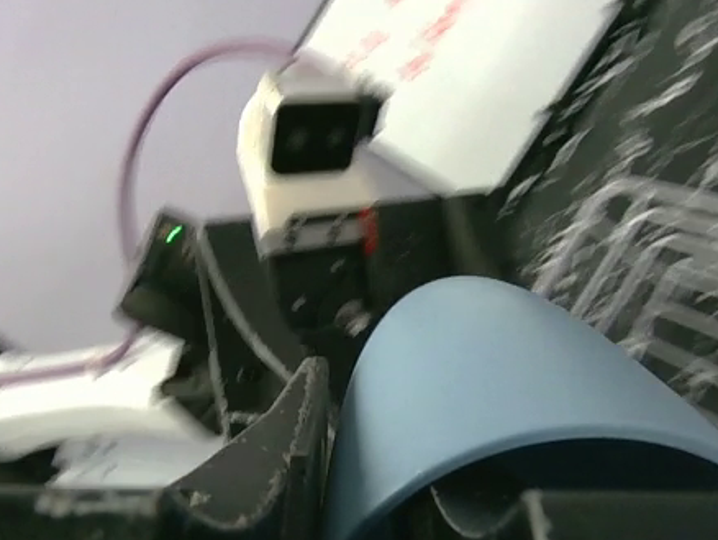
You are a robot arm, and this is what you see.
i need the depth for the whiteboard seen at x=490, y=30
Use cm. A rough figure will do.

The camera is 76 cm from the whiteboard seen at x=490, y=30.

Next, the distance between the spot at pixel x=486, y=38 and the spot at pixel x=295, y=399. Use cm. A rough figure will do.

73 cm

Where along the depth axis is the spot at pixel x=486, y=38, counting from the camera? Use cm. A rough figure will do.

Roughly 76 cm.

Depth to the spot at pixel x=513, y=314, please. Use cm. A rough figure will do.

Its depth is about 12 cm.

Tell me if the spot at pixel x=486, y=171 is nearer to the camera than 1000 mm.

Yes.

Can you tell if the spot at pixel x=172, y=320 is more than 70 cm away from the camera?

No.

